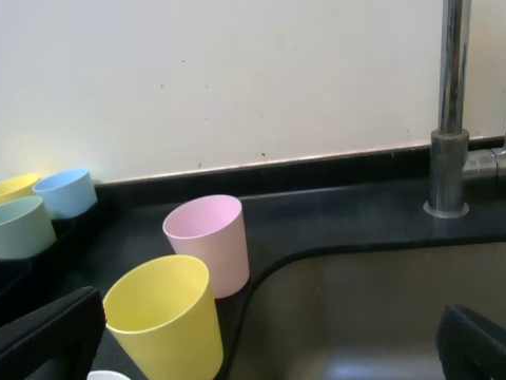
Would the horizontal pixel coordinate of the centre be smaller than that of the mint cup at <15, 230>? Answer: no
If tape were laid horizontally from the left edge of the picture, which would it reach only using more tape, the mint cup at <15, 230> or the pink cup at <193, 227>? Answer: the pink cup
